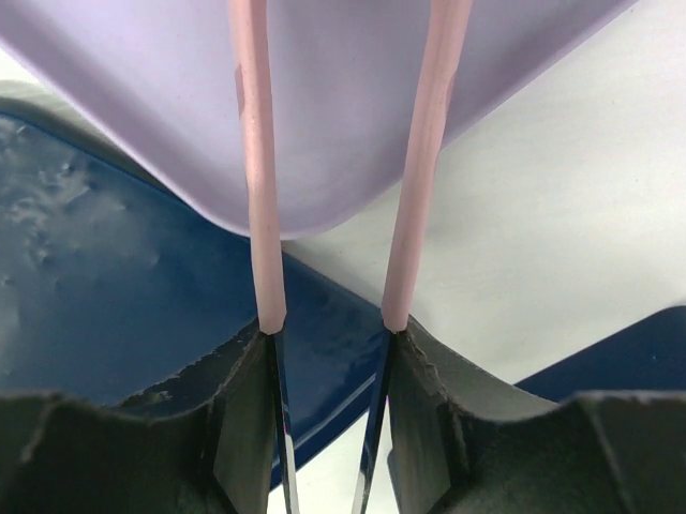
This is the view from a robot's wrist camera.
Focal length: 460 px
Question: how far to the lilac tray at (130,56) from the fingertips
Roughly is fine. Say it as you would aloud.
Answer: Ninety-three millimetres

